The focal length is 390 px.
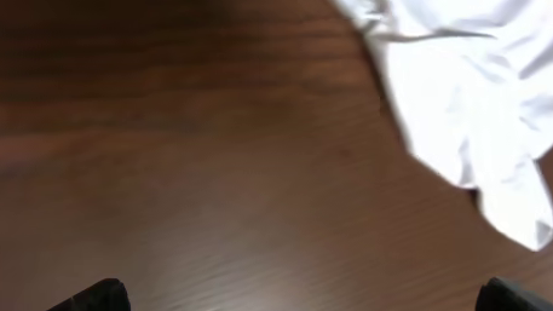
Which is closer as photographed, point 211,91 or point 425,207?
point 211,91

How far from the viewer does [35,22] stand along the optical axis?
199mm

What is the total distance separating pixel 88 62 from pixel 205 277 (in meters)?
0.13

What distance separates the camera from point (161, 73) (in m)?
0.21

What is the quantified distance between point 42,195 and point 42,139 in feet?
0.09

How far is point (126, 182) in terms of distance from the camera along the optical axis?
0.21 metres

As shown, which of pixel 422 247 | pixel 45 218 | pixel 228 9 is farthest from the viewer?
pixel 422 247

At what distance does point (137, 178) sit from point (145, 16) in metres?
0.09

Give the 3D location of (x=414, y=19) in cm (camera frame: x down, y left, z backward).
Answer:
(-9.1, -9.3, -25.8)

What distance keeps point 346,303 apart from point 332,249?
0.04m

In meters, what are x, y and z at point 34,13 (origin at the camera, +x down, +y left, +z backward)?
(-0.069, 0.117, -0.199)

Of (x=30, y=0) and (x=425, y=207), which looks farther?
(x=425, y=207)

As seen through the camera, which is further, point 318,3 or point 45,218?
point 318,3

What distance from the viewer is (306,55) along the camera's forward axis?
237mm

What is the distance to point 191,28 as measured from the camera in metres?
0.22

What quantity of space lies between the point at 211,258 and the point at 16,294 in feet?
0.30

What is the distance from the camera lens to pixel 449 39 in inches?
10.45

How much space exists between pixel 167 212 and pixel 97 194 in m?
0.04

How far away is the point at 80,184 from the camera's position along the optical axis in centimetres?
20.2

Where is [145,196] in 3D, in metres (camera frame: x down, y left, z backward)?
(0.021, 0.067, -0.209)

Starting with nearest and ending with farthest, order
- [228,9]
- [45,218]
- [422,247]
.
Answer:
[45,218], [228,9], [422,247]

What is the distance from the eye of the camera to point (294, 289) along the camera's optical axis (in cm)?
22.9

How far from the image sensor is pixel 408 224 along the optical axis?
0.25 m
